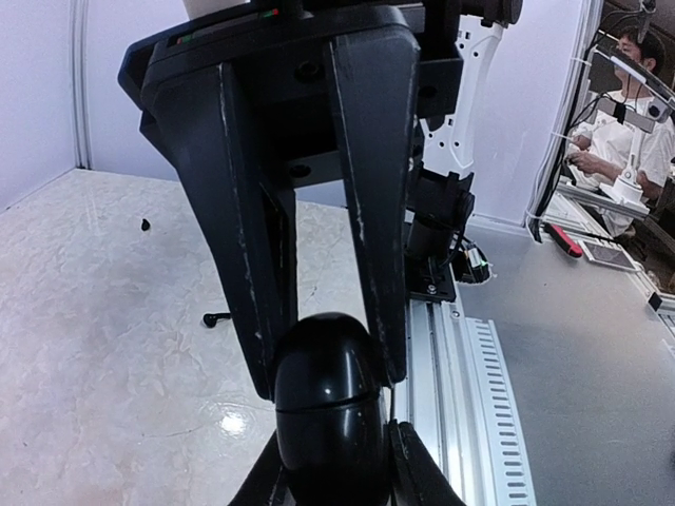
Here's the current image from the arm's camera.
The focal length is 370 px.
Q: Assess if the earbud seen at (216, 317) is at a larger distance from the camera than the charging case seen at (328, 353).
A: Yep.
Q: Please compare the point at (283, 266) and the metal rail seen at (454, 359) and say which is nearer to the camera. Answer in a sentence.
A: Of the point at (283, 266) and the metal rail seen at (454, 359), the lower depth value goes to the point at (283, 266).
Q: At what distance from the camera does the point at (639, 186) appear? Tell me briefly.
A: The scene depth at the point at (639, 186) is 96.4 centimeters.
